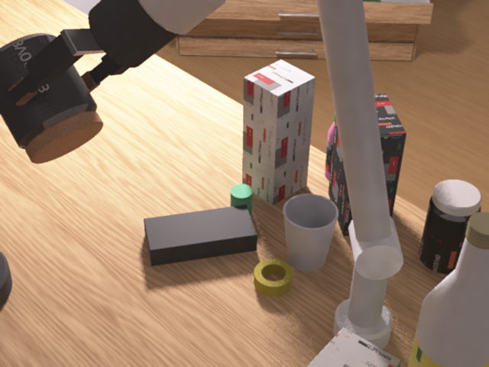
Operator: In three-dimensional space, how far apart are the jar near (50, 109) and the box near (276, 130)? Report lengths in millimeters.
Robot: 429
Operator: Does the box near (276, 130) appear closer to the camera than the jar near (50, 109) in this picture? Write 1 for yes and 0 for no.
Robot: 0
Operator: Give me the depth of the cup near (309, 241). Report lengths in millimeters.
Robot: 1000
